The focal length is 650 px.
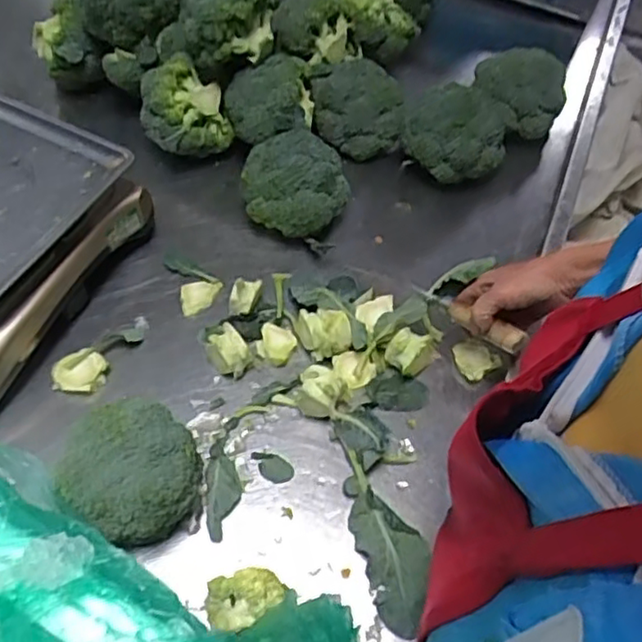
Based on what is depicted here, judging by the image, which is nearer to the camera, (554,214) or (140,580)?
(140,580)

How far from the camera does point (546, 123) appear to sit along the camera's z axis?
2.948ft

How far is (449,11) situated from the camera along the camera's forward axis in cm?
108.4

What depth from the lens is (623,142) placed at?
41.35 inches

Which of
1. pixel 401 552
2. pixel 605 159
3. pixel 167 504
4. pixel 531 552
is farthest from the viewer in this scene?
pixel 605 159

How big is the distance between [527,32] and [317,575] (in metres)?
0.927

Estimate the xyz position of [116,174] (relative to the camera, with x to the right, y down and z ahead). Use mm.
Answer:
(-223, -161, 714)

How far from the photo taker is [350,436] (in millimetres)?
650

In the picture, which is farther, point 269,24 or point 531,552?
point 269,24

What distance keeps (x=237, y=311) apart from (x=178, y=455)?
0.217 metres

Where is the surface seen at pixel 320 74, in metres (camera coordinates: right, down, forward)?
(-0.001, -0.329, 0.871)

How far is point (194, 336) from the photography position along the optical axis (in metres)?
0.733

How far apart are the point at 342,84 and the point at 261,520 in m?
0.558

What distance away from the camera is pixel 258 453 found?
0.652 m

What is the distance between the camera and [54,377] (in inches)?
26.61

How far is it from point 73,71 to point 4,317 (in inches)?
17.76

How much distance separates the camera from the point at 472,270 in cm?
76.4

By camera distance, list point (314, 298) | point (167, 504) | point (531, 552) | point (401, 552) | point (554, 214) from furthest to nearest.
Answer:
point (554, 214) > point (314, 298) > point (401, 552) > point (167, 504) > point (531, 552)

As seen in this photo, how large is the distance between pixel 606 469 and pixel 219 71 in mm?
731

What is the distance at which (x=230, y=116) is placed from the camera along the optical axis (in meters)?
0.856

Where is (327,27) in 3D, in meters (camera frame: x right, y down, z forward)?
(0.008, -0.401, 0.892)

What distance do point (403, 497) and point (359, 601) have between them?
0.347ft
